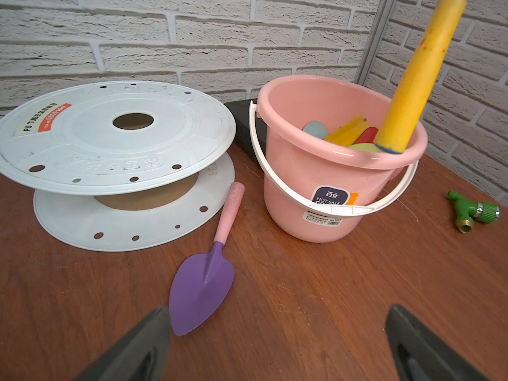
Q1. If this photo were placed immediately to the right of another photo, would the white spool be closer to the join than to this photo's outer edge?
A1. Yes.

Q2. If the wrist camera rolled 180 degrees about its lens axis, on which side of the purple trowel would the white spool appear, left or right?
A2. Right.

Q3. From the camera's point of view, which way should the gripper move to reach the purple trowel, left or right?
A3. Left.

